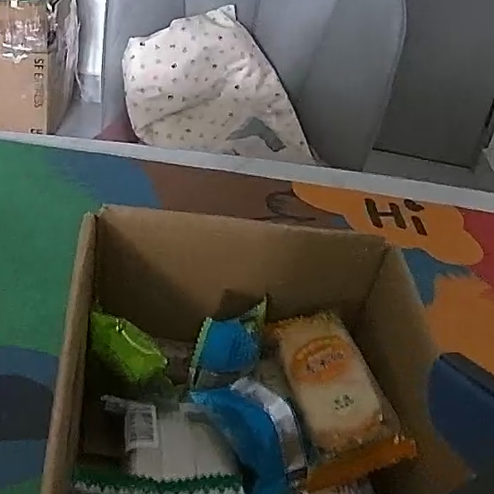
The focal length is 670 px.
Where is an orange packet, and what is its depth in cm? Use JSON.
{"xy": [331, 378], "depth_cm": 29.8}
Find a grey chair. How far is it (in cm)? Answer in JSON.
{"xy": [255, 6], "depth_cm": 107.8}
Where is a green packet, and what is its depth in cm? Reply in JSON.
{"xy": [121, 339], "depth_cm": 30.9}
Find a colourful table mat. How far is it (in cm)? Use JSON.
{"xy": [6, 220], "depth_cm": 46.6}
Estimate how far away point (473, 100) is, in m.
2.075
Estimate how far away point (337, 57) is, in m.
1.051
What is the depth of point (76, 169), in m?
0.535
